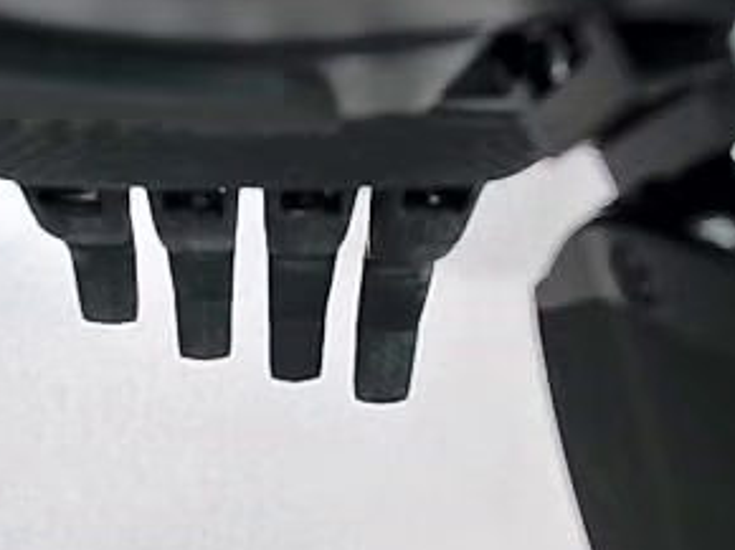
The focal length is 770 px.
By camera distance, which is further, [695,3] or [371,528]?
[371,528]

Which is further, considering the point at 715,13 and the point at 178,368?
the point at 178,368

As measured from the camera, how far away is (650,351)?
0.077m

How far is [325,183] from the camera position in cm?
8.5

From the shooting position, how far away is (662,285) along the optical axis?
7.4cm

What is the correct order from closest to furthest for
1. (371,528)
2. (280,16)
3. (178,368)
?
(280,16) < (178,368) < (371,528)

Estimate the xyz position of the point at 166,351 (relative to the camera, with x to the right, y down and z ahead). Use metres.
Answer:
(-0.171, 0.062, 0.643)

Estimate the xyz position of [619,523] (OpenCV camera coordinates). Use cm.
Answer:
(2.8, 2.8, 8.7)

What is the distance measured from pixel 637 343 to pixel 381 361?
0.076 metres

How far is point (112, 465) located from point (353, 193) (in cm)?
57.0

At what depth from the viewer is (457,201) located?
0.327 feet

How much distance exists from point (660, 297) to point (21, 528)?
23.16 inches

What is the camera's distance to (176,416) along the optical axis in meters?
0.652

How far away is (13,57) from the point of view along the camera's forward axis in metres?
0.056

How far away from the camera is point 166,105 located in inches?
2.51

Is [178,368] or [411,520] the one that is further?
[411,520]

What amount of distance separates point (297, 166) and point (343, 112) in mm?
13

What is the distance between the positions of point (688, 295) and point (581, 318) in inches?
0.48

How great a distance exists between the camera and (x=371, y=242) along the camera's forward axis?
124mm

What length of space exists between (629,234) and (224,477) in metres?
0.668

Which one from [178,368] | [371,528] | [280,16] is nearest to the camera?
[280,16]

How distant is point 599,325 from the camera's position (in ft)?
0.265

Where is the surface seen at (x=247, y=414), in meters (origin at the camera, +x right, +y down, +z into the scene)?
(-0.112, 0.130, 0.712)
